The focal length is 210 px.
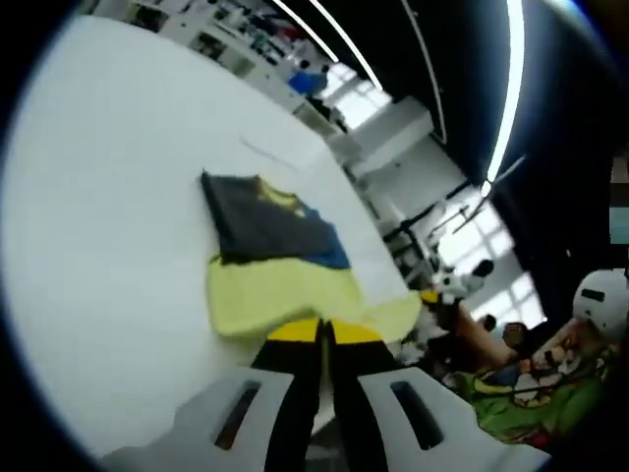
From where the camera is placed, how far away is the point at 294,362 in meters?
0.068

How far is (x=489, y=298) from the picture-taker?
3.315m

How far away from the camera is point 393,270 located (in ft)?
2.701

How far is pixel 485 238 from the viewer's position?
3626mm

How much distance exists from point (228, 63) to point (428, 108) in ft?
13.673

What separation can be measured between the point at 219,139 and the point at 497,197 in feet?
17.477

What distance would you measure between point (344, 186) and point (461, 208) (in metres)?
1.539

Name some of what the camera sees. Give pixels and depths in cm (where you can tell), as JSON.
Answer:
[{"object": "garment", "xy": [285, 290], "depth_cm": 29.7}, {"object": "white table", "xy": [107, 196]}]

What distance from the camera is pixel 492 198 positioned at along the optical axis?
3579mm

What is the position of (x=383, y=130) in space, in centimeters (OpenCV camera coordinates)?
(131.2, -216.6, 400.3)

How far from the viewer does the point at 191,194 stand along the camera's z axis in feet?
0.817

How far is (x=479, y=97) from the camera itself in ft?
6.564

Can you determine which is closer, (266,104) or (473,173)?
(266,104)

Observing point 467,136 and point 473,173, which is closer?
point 467,136

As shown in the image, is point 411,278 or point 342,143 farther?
point 342,143

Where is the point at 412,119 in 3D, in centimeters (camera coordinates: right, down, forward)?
(190.6, -237.4, 370.9)

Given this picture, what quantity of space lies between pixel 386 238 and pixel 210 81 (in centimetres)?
117.2

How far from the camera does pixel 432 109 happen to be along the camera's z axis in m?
3.552
